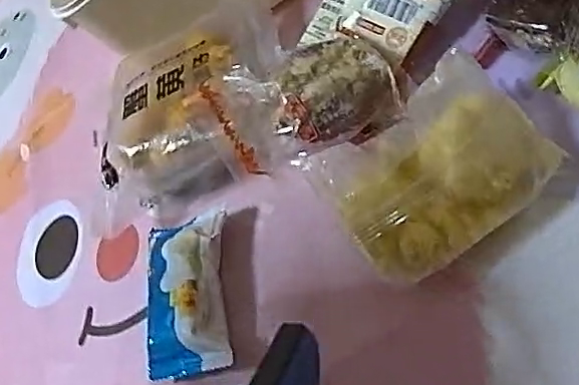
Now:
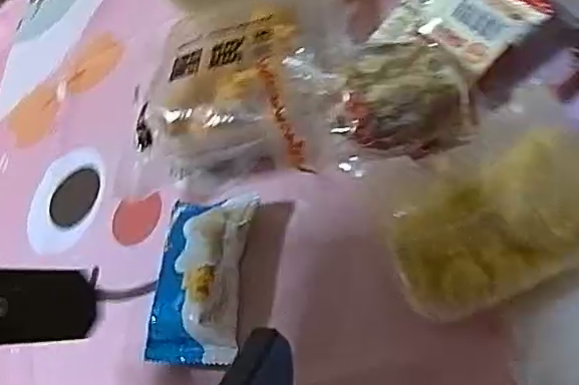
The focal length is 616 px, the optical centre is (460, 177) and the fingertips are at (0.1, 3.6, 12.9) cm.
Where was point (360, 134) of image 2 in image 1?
[303, 132]
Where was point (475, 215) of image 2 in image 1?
[418, 183]
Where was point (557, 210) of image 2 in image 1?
[492, 164]
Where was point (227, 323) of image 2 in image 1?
[218, 329]
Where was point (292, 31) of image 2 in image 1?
[226, 50]
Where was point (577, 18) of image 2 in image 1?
out of view
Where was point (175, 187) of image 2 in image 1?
[147, 217]
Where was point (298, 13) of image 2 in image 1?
[229, 32]
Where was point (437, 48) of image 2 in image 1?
[359, 39]
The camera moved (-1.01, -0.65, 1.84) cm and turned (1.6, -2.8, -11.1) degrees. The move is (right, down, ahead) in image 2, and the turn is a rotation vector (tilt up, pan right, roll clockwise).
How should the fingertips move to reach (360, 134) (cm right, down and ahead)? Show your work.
In image 1: (303, 132)
Lens distortion: too large to triangulate
Depth ~ 23.0 cm
Right of the camera = (x - centre x) * depth / focal length = (360 - 460) * 23.0 / 616 = -3.7 cm
Down from the camera = (y - centre y) * depth / focal length = (134 - 177) * 23.0 / 616 = -1.6 cm
From the fingertips = (right, down, depth) - fingertips = (-3.7, -1.6, 23.0) - (0.1, 3.6, 12.9) = (-3.8, -5.2, 10.1) cm
Between the fingers? no
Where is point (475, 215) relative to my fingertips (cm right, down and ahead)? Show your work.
In image 1: (418, 183)
Lens distortion: small
Without the rotation = (418, 183) rotated by (-1.6, 2.8, 11.1) degrees = (446, 195)
Shift in x = 446 - 475 = -29 px
Pixels from centre = 446 - 460 = -14 px
Depth = (focal length * move right - pixels from centre * move ahead) / shift = (616 * (-1.01) - (-14) * 1.84) / (-29) = (-622.16 - (-25.76)) / (-29) = -596.4 / (-29) = 20.6 cm
Right of the camera = (x - centre x) * depth / focal length = (475 - 460) * 20.6 / 616 = 0.5 cm
Down from the camera = (y - centre y) * depth / focal length = (215 - 177) * 20.6 / 616 = 1.3 cm
From the fingertips = (right, down, depth) - fingertips = (0.5, 1.3, 20.6) - (0.1, 3.6, 12.9) = (0.4, -2.3, 7.7) cm
Between the fingers? no
